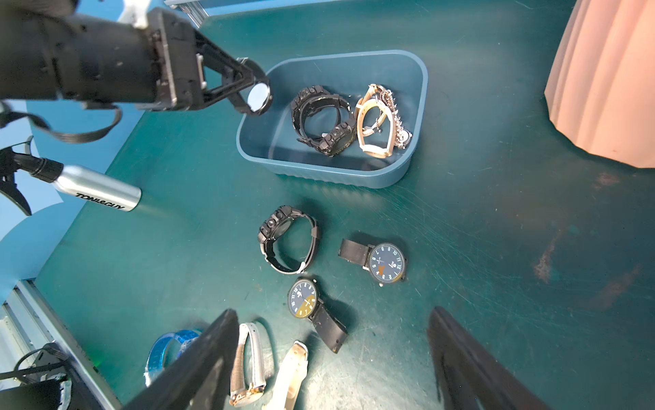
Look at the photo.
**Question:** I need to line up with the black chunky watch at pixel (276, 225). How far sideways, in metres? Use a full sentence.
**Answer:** Seen from the wrist camera, the black chunky watch at pixel (276, 225) is offset from the fingertips by 0.06 metres left.

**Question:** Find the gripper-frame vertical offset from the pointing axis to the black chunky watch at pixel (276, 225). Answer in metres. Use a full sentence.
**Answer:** The gripper's vertical error to the black chunky watch at pixel (276, 225), expressed in its own frame, is 0.06 metres down.

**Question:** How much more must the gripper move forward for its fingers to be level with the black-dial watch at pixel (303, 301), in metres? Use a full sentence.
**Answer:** Along the tool axis, the black-dial watch at pixel (303, 301) sits beyond the tool tip by 0.13 metres.

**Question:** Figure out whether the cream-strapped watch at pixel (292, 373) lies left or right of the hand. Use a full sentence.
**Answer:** With the gripper as reference, the cream-strapped watch at pixel (292, 373) sits to the left.

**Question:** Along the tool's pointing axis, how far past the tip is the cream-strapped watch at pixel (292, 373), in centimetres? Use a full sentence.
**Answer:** The axial distance from the jaws to the cream-strapped watch at pixel (292, 373) is 7 centimetres.

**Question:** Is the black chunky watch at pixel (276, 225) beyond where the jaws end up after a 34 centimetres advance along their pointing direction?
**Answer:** No

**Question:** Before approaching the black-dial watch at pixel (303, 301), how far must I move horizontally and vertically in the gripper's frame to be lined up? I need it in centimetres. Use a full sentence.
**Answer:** To center the black-dial watch at pixel (303, 301) on the tool axis, the gripper moves 3 centimetres left and 13 centimetres down.

